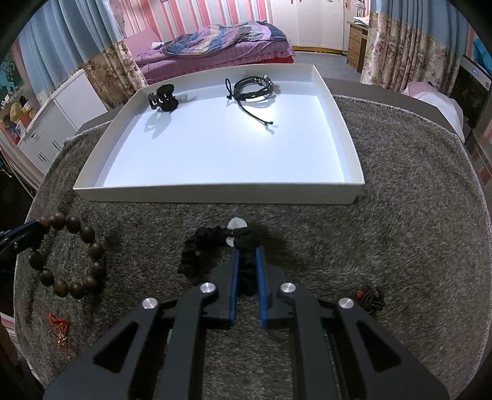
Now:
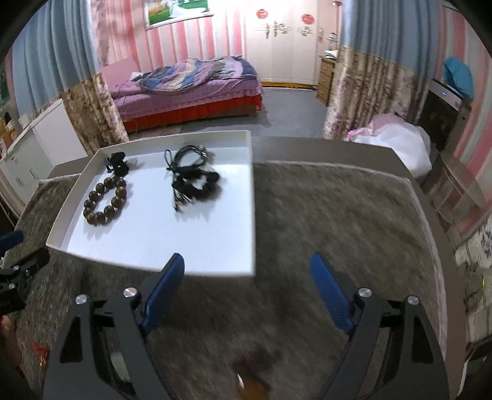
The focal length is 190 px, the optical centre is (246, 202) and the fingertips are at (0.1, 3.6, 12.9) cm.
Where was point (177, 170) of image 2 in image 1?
[241, 96]
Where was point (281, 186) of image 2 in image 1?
[353, 116]
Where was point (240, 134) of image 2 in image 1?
[304, 67]
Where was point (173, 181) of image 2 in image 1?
[238, 106]
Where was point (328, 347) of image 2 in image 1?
[424, 284]
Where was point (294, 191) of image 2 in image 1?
[367, 122]
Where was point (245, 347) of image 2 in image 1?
[352, 285]
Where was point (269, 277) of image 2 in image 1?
[366, 197]
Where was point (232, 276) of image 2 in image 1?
[341, 188]
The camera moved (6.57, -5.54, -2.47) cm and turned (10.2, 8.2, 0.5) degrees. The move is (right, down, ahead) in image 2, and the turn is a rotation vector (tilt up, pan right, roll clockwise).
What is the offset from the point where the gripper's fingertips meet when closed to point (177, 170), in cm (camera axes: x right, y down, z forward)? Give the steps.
Same point in image 1: (241, 96)
Lens distortion: too large to triangulate
Depth by eye ≈ 28.9 cm
Right of the camera ≈ -11.1 cm
Down from the camera ≈ -5.2 cm
From the fingertips = (right, down, depth) - fingertips = (-11.1, -5.2, 28.9) - (0.1, 3.6, 12.9) = (-11.2, -8.8, 16.0) cm
Between the fingers? no
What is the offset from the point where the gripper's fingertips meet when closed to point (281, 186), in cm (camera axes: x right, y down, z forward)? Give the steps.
Same point in image 1: (353, 116)
Lens distortion: too large to triangulate
Depth by eye ≈ 27.4 cm
Right of the camera ≈ 5.2 cm
Down from the camera ≈ -2.4 cm
From the fingertips = (right, down, depth) - fingertips = (5.2, -2.4, 27.4) - (0.1, 3.6, 12.9) = (5.1, -6.0, 14.5) cm
Between the fingers? no
